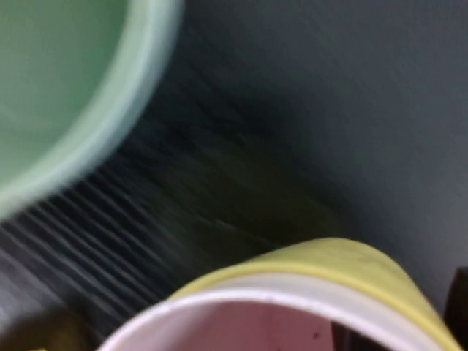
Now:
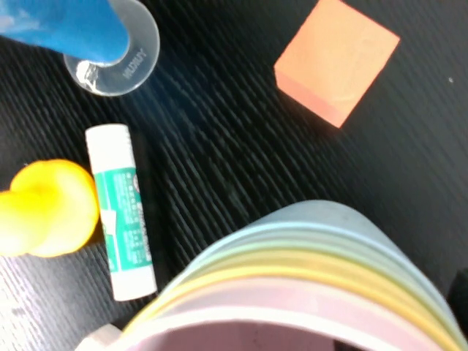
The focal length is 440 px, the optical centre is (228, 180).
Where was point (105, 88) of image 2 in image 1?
out of view
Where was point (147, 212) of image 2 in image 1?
out of view
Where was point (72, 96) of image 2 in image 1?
out of view
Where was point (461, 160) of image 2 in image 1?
out of view
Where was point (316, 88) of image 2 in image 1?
out of view
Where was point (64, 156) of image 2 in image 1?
out of view
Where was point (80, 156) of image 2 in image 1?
out of view
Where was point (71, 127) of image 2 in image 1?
out of view
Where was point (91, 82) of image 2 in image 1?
out of view
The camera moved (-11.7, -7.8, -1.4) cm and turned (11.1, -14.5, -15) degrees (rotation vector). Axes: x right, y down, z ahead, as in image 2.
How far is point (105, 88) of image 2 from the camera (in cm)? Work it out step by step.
In image 1: out of view, so can't triangulate
Depth ≈ 23.3 cm
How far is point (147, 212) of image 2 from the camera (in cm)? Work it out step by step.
In image 1: out of view, so can't triangulate
Depth ≈ 23.0 cm
